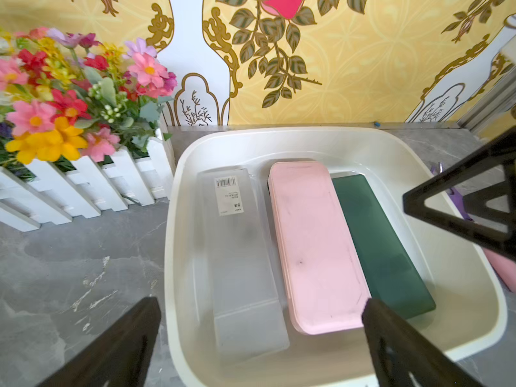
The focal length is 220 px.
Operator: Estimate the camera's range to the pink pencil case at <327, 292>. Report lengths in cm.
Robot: It's 23.2 centimeters away.
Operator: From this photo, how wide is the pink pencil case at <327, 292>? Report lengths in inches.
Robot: I'd put it at 3.6 inches.
